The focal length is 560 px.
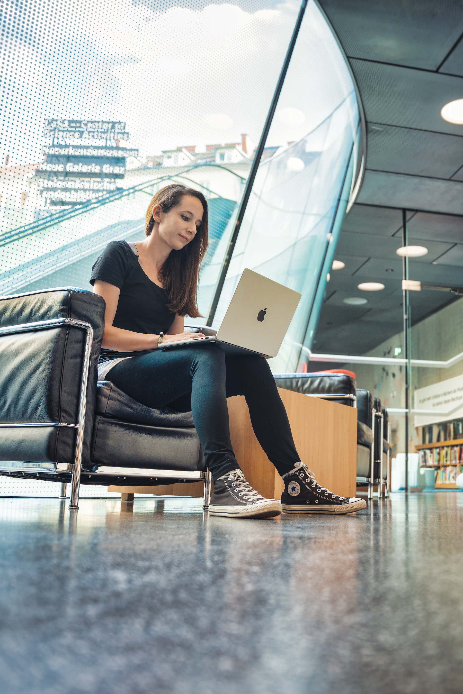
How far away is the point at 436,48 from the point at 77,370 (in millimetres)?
4411

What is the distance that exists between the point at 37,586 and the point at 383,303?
801 cm

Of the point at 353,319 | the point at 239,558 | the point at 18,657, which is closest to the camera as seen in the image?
the point at 18,657

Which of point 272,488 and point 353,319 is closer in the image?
point 272,488

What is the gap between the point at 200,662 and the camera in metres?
0.33

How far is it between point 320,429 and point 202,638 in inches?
89.8

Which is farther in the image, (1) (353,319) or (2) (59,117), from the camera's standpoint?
(1) (353,319)

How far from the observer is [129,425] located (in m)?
1.91

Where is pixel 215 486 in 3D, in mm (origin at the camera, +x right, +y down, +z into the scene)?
(-43, 383, 1538)

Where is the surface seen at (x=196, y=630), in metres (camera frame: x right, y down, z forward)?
(-0.02, 0.20, 0.39)

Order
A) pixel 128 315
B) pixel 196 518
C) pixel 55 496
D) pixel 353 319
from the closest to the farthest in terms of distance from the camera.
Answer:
pixel 196 518, pixel 128 315, pixel 55 496, pixel 353 319

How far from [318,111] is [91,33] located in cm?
237

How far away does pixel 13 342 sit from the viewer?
1.82 metres

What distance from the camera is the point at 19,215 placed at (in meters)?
2.90

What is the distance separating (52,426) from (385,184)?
6197mm

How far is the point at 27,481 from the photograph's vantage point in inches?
113

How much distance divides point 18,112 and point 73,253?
2.58ft

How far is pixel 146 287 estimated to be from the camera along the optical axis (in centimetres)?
212

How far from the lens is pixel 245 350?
6.09 feet

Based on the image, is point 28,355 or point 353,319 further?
point 353,319

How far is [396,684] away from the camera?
307 millimetres

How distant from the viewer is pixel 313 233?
5668 millimetres

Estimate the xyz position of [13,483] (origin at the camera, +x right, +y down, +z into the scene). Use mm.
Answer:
(-1094, 684, 2818)
